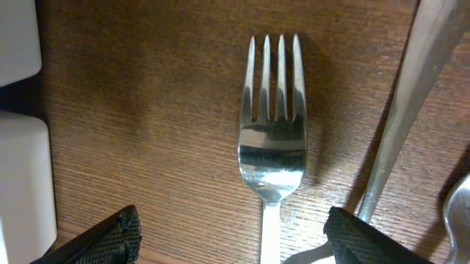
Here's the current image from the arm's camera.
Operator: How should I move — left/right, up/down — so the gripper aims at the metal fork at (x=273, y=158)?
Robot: 16 millimetres to the right and 22 millimetres up
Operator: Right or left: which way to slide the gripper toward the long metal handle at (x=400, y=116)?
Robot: right
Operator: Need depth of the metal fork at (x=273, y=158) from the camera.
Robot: 93 millimetres
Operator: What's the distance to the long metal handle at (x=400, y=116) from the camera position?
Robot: 96 millimetres
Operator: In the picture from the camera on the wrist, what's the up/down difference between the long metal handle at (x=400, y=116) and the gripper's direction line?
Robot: 36 millimetres up
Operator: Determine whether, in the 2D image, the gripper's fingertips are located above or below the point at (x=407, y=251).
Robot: above
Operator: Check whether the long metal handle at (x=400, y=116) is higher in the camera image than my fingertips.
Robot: yes
